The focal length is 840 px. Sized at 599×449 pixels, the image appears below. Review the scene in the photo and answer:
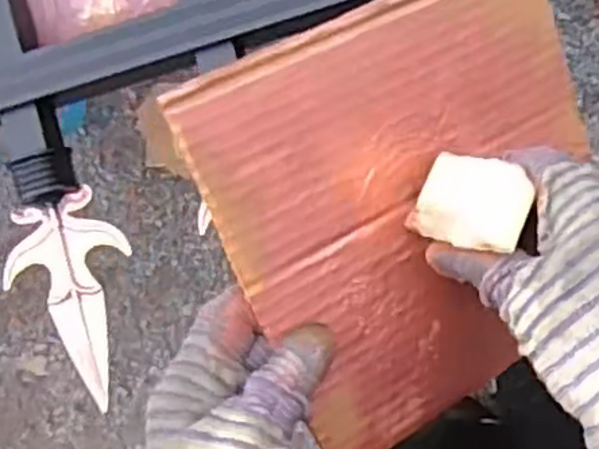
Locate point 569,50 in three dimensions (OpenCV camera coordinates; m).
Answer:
(0.357, -0.230, 1.077)

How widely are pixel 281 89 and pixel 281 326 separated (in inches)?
3.73

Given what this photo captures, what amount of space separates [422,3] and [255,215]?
113 mm

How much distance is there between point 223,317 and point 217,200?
0.151 ft

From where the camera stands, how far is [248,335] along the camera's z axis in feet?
1.115

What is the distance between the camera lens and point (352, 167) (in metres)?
0.344

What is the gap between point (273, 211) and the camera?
33.4cm

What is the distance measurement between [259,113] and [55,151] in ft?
0.884

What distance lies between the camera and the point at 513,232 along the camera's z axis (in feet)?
1.022

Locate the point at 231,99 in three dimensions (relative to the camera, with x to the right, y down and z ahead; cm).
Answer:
(-2.5, -4.8, 32.2)

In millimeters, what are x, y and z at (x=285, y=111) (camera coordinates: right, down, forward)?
(-5, -44, 331)

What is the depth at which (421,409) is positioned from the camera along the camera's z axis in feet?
1.229

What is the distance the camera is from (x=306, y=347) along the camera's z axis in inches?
13.09

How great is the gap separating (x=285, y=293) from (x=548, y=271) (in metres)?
0.105

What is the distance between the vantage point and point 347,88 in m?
0.339

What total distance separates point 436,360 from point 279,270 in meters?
0.087

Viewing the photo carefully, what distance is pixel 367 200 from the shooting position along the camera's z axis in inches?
13.74

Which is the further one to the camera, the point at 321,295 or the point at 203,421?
the point at 321,295

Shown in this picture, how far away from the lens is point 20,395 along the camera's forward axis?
129.2 cm
